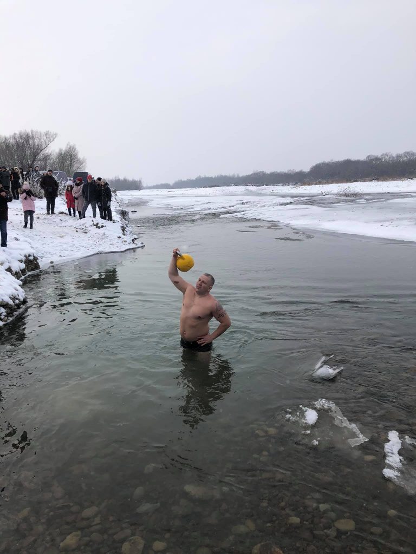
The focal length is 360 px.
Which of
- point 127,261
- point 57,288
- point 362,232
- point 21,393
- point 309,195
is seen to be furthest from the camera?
point 309,195

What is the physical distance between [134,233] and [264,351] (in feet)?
52.7

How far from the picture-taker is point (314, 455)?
10.9 feet

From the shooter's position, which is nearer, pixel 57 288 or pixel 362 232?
pixel 57 288

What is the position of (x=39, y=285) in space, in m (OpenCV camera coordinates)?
(-4.34, 0.23, 9.37)

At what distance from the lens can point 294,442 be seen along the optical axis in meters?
3.50

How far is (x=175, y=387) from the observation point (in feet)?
15.0

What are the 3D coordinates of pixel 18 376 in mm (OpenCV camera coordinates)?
(-2486, 1312, 4781)

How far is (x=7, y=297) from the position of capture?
7.28 meters

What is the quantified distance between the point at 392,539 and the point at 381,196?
40.7 meters

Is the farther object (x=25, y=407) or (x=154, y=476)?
(x=25, y=407)

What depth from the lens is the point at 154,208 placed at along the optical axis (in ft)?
142

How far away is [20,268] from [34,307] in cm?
317

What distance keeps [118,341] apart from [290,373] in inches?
109

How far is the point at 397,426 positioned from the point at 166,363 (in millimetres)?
2931

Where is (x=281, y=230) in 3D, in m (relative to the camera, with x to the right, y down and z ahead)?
(3.78, -2.37, 18.62)

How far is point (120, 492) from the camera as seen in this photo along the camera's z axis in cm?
295

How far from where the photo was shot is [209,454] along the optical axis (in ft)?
11.1

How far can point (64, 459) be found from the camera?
332 cm

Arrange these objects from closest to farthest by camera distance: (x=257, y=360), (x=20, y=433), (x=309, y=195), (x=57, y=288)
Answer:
(x=20, y=433) → (x=257, y=360) → (x=57, y=288) → (x=309, y=195)

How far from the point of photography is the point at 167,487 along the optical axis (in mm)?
3000

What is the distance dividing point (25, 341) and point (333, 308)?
5.62m

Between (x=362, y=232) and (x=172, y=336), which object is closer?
(x=172, y=336)
